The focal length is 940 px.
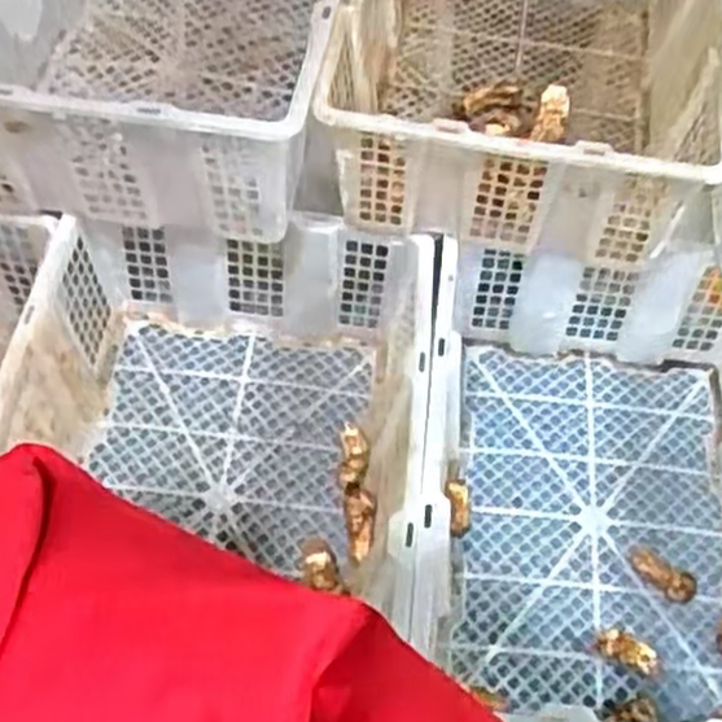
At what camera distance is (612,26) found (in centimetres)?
103.7

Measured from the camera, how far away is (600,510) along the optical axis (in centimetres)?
89.4

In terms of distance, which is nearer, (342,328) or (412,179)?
(412,179)

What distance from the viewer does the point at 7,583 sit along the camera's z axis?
0.29 metres

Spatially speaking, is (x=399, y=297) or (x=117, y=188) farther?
(x=399, y=297)

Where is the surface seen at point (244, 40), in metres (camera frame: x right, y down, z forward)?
(-0.127, -0.349, 1.019)

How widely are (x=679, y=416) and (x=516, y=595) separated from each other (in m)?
0.26

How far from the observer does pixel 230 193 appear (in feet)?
2.66

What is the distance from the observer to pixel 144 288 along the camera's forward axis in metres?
1.00

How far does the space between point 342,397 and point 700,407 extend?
36.9cm

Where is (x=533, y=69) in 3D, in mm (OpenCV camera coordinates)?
(186, -315, 996)

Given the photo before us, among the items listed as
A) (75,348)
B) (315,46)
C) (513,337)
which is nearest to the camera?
(315,46)

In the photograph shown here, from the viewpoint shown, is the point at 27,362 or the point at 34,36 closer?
the point at 27,362

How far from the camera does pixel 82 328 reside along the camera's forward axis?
2.987 ft

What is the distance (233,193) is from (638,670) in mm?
538

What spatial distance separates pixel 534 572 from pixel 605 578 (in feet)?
0.21

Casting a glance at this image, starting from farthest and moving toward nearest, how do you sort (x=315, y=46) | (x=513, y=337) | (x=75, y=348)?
(x=513, y=337) → (x=75, y=348) → (x=315, y=46)

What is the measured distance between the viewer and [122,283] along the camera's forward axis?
3.269 ft

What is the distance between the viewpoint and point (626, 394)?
0.96 metres

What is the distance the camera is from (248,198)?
81.2 cm

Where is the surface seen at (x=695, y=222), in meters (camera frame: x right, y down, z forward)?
(0.324, -0.135, 0.891)

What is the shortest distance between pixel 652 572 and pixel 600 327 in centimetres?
25.6

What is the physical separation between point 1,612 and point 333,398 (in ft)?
2.24
